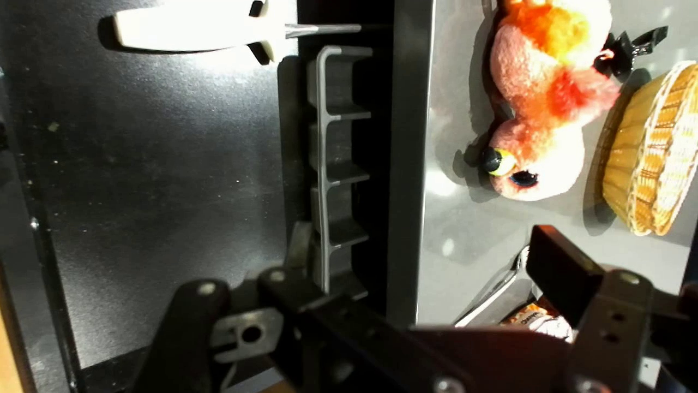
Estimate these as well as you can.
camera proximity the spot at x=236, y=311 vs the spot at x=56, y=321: The spot at x=236, y=311.
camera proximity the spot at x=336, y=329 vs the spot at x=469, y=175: The spot at x=336, y=329.
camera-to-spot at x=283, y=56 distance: 0.359 metres.
